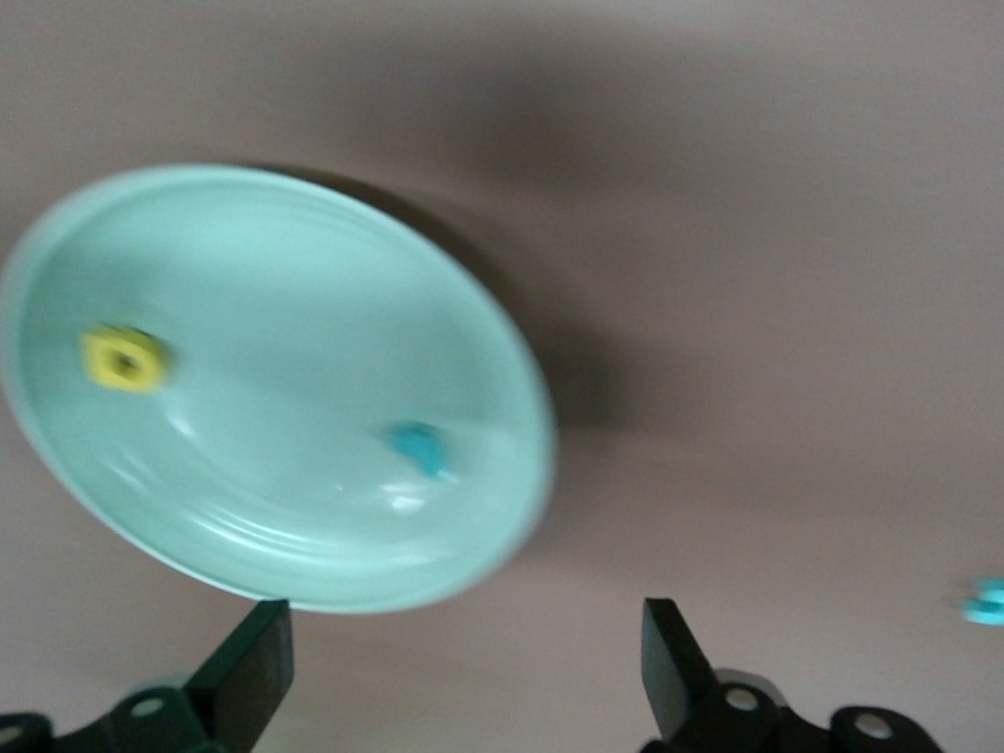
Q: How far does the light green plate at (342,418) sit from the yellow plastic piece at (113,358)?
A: 8.9 cm
